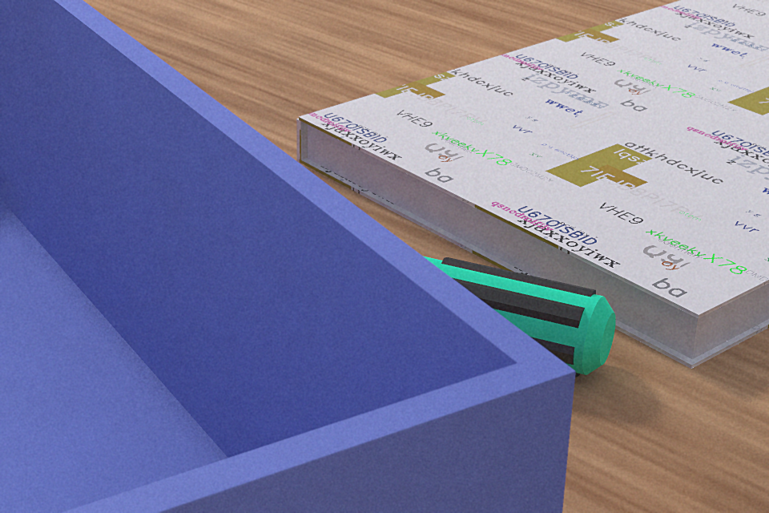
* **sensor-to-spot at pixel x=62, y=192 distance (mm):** 356
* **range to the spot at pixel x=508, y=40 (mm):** 531
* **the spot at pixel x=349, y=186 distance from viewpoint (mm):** 421
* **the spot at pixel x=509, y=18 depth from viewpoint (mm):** 552
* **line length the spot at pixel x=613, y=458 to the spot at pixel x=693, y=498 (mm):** 19
